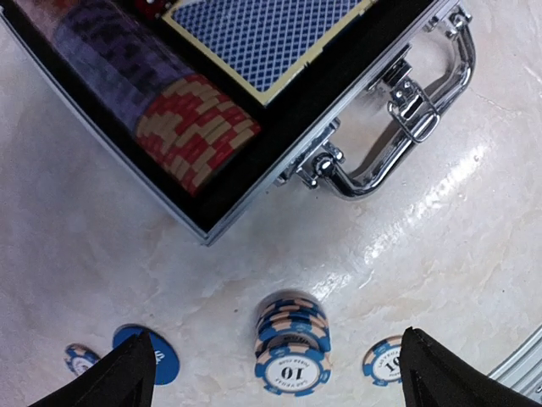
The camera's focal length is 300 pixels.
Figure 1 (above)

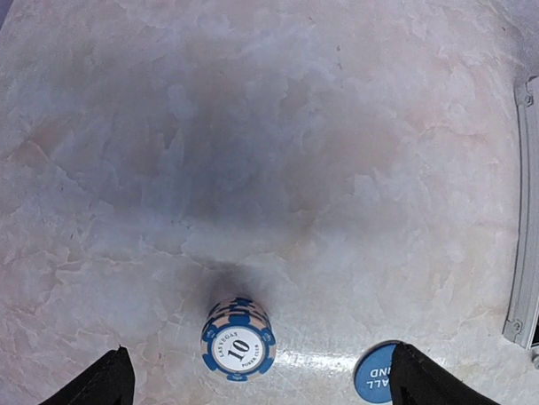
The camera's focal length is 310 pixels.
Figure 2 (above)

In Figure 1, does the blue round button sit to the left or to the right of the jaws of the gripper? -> left
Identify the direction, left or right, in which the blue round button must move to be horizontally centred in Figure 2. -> left
